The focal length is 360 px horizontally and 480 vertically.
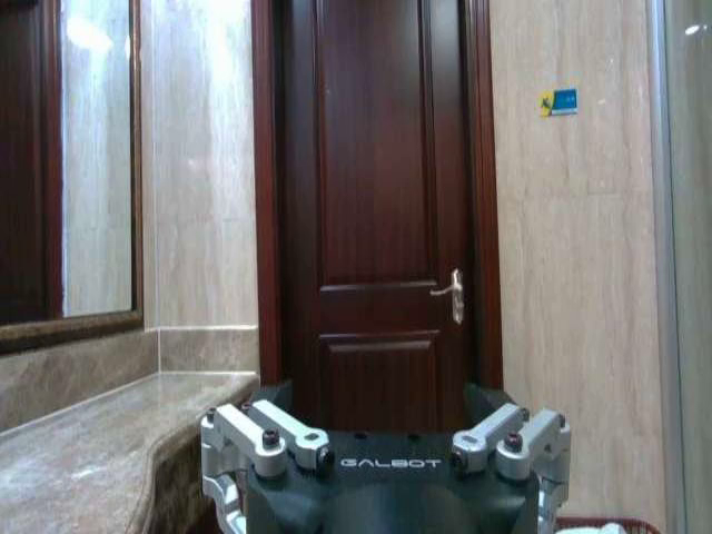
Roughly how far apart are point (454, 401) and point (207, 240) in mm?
992

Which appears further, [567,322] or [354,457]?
[567,322]

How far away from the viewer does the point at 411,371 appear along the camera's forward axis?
1.322 m

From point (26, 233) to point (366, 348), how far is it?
970mm

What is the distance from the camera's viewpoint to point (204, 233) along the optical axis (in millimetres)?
1298

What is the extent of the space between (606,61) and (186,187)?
59.30 inches

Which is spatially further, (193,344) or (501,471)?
(193,344)

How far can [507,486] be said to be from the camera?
12.3cm

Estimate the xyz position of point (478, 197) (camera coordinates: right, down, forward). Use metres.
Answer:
(0.396, -0.183, 1.227)

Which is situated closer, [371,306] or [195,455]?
[195,455]

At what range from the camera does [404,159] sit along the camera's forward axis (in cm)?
135.8

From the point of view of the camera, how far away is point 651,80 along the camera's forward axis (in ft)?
3.940

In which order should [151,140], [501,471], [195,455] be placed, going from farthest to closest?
[151,140] → [195,455] → [501,471]

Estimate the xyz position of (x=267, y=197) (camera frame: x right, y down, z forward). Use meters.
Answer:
(-0.333, -0.189, 1.267)

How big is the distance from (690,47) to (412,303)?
3.588 ft

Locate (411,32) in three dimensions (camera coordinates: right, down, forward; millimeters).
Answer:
(186, -676, 1375)

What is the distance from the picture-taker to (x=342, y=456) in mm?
134

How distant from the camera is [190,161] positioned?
51.79 inches

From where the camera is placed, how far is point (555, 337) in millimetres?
1194

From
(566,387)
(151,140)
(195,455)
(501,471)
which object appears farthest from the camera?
(151,140)

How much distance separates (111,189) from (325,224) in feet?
2.571

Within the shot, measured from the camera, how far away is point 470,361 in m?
1.306

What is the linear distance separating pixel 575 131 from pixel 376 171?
68.8 centimetres
